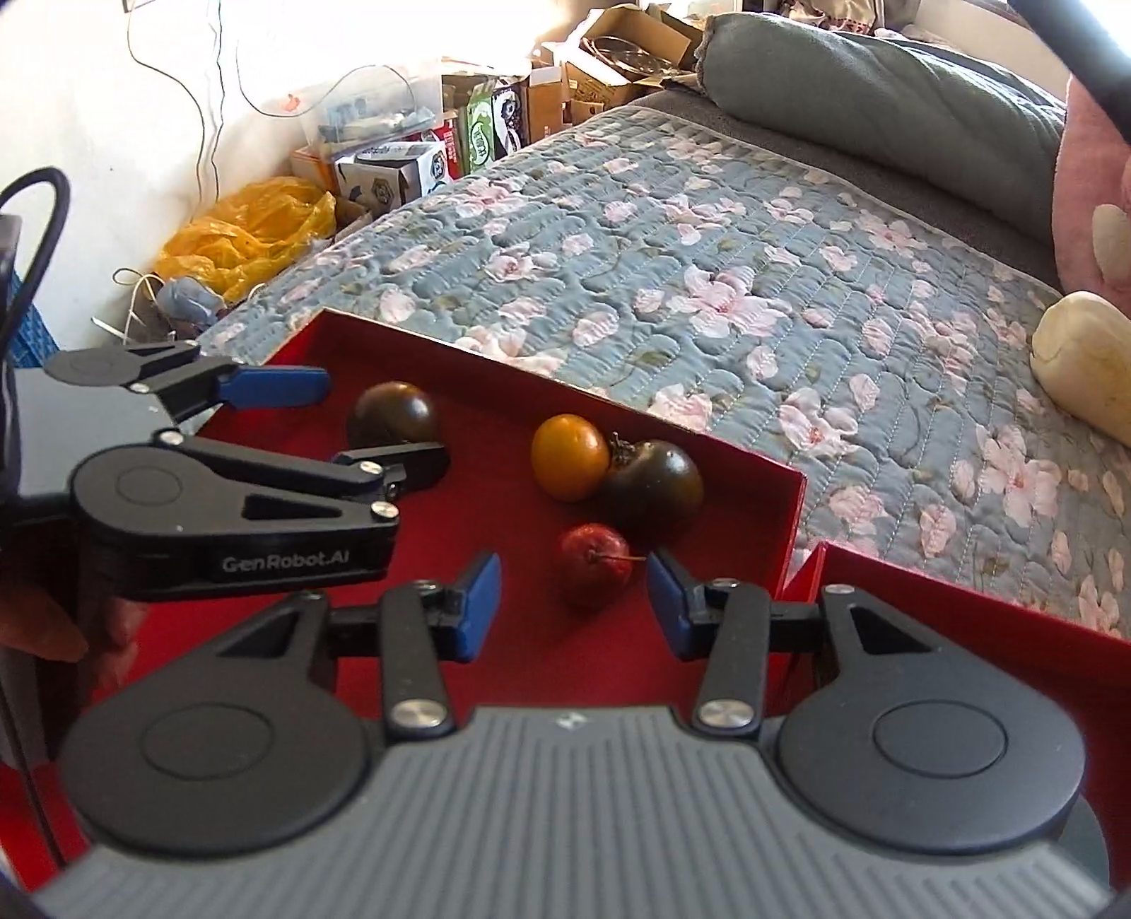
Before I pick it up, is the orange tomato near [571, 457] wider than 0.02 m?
yes
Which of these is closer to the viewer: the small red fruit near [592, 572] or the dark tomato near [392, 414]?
I'd say the small red fruit.
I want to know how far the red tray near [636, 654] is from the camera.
Approximately 169 mm.
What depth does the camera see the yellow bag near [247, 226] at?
The yellow bag near [247, 226] sits about 877 mm away.
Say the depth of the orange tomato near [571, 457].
Estimated at 194 mm.
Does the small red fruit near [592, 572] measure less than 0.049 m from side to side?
yes
